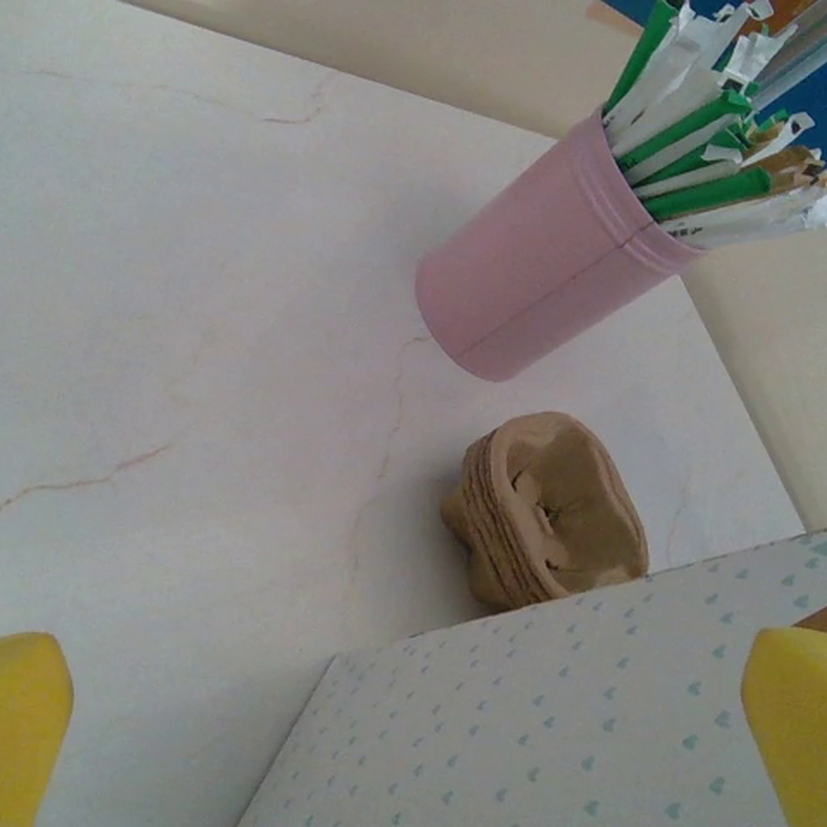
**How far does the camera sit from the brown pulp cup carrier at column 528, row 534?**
Approximately 0.32 metres.

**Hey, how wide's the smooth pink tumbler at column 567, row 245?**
Close to 0.09 metres.

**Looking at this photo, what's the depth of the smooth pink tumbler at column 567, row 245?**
That's 0.37 metres.

